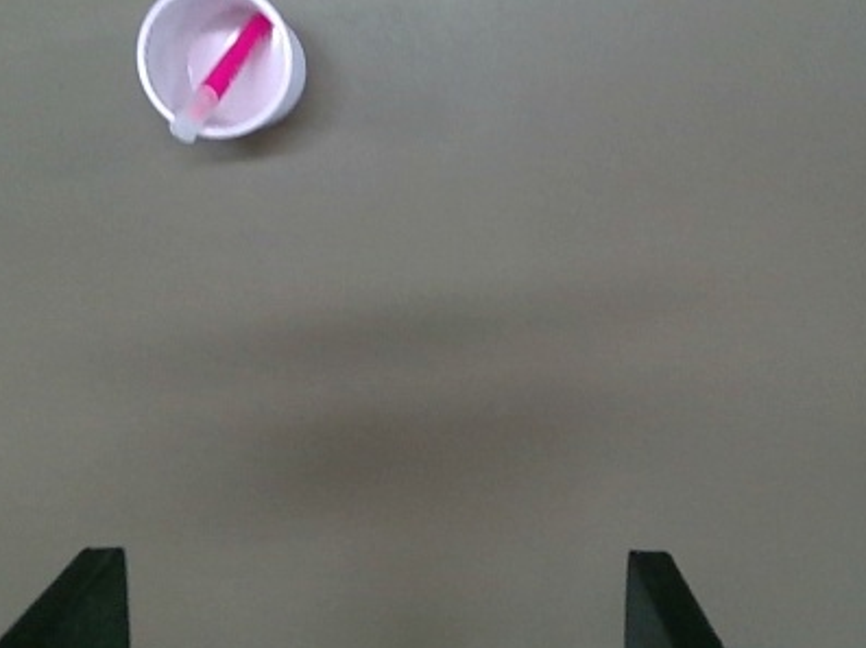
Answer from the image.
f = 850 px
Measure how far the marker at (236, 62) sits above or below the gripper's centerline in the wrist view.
Up by 148 millimetres.
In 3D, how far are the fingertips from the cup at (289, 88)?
409 millimetres.
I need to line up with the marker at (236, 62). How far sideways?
Left by 117 millimetres.
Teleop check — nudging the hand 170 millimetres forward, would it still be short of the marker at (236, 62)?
Yes.
